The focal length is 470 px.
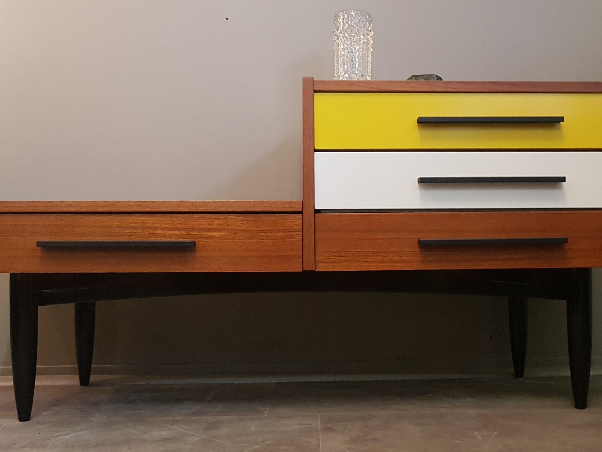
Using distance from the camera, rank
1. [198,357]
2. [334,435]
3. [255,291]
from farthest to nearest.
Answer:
[198,357]
[255,291]
[334,435]

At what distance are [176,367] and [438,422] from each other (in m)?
0.73

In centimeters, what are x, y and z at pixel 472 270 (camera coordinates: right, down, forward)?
(40, 10, 109)

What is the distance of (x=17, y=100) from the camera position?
1371 mm

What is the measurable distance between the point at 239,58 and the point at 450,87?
2.29 ft

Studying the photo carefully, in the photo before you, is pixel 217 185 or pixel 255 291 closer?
pixel 255 291

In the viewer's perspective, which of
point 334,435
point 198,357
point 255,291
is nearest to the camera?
point 334,435

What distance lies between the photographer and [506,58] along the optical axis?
1.41 m

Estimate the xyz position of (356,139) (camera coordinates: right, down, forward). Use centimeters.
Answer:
(11, -16, 90)

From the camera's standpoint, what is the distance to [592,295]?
4.55 ft

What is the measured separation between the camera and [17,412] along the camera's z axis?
1.03 m

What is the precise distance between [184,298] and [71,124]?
597 mm

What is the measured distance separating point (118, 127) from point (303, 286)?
742 mm

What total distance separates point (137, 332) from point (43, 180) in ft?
1.67

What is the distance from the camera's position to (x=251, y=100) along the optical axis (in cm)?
138

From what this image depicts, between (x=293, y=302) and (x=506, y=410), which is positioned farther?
(x=293, y=302)

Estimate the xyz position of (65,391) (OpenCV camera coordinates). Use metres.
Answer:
(-0.61, 0.43, 1.22)

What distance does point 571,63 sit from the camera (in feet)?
4.64

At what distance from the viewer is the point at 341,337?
1.36 m

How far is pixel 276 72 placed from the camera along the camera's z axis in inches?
54.4

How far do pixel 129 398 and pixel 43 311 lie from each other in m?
0.42

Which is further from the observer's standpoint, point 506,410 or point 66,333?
point 66,333

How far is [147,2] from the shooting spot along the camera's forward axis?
139 centimetres
